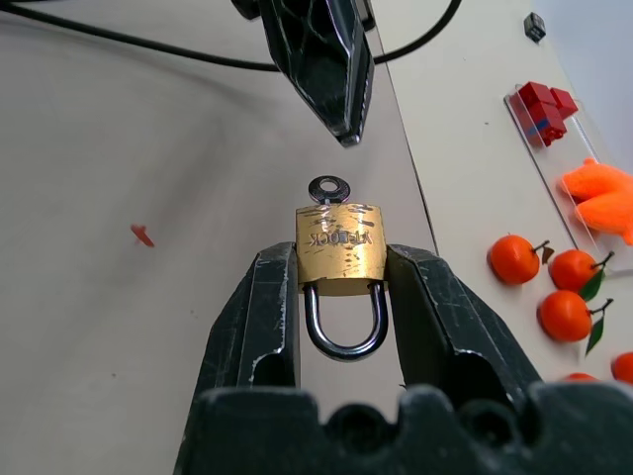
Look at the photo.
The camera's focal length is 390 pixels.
The offset in depth of point [506, 190] relative to point [242, 421] is 36.0 cm.
The offset in depth of point [139, 74] relative to point [227, 344] is 19.0 cm.
The offset in depth of point [608, 136] relative to point [38, 26] is 29.7 cm.
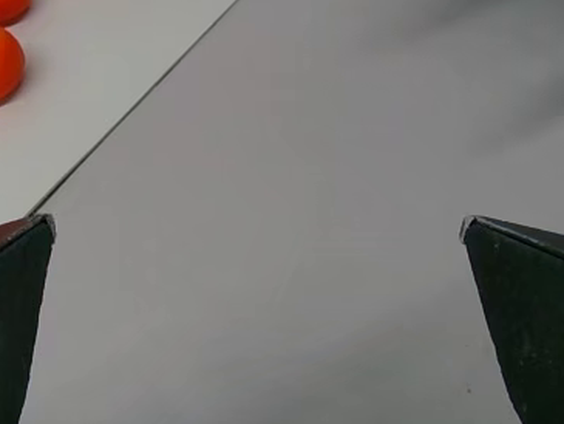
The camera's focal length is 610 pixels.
The offset in depth of point [269, 240] relative to point [317, 415] is 4.4 cm.
